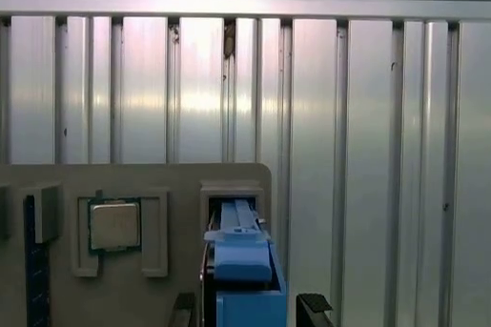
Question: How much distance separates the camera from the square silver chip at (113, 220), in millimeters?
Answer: 253 mm

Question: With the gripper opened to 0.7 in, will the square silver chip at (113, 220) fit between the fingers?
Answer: no

